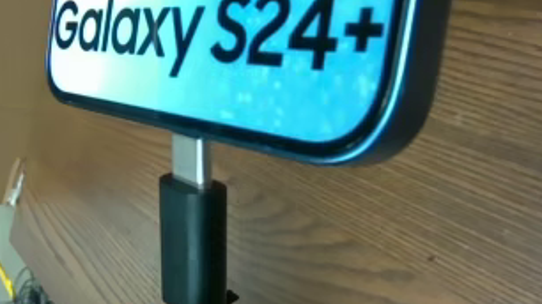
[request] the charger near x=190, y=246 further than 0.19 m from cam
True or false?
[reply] false
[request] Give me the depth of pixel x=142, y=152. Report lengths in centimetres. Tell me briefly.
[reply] From the lens, pixel x=142, y=152 is about 60 cm away.
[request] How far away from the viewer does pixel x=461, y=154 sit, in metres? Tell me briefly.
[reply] Measured from the camera, pixel x=461, y=154 is 0.35 m away.
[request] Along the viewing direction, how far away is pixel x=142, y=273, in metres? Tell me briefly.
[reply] The distance between the lens and pixel x=142, y=273 is 0.57 m.
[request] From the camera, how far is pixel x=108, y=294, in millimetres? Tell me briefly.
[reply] Pixel x=108, y=294 is at a depth of 613 mm.
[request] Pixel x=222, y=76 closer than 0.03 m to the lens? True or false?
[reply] false
